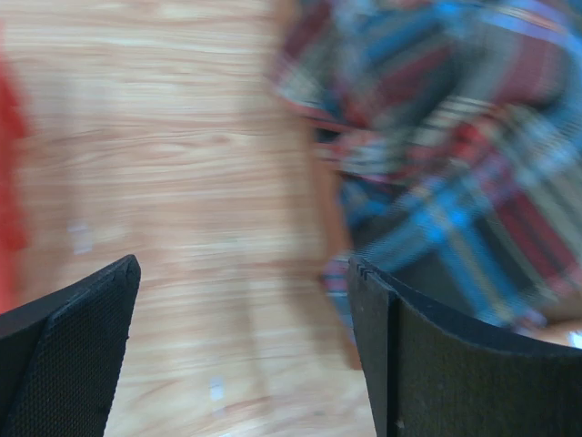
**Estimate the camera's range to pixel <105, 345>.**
About 4.4 inches.

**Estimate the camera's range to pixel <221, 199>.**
About 12.0 inches.

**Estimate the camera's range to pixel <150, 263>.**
About 10.7 inches.

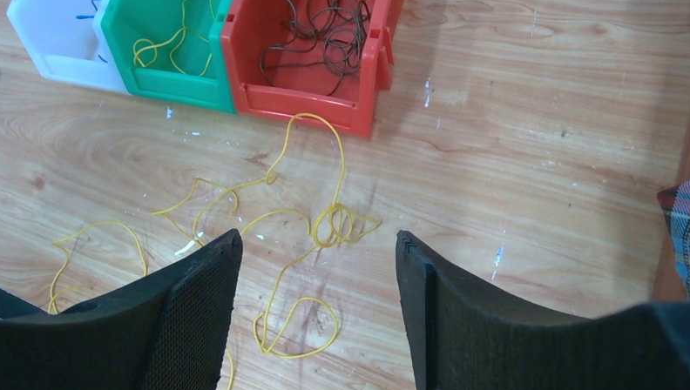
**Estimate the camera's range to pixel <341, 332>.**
About 11.6 inches.

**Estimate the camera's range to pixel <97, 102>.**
About 15.7 inches.

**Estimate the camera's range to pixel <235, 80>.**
About 11.6 inches.

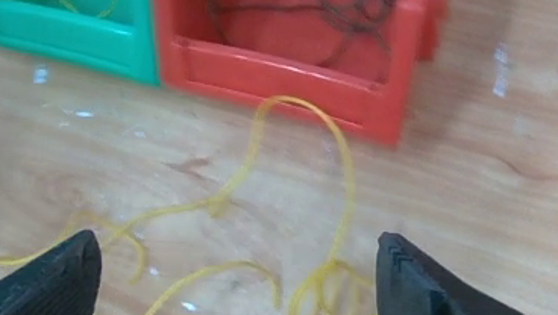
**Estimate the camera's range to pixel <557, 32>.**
About 12.1 inches.

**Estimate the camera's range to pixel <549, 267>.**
About 11.0 inches.

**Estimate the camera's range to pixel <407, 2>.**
About 9.7 inches.

